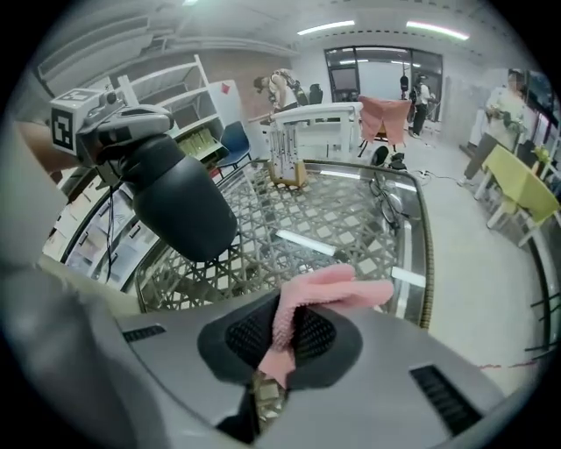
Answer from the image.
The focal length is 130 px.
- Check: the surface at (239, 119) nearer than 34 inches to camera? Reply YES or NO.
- NO
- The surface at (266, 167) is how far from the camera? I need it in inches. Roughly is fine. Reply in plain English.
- I'd estimate 19 inches.
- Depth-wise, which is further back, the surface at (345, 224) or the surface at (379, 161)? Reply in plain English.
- The surface at (379, 161) is more distant.
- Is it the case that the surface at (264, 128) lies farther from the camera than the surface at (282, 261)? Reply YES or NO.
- YES
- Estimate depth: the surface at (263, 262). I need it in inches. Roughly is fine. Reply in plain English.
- About 9 inches.
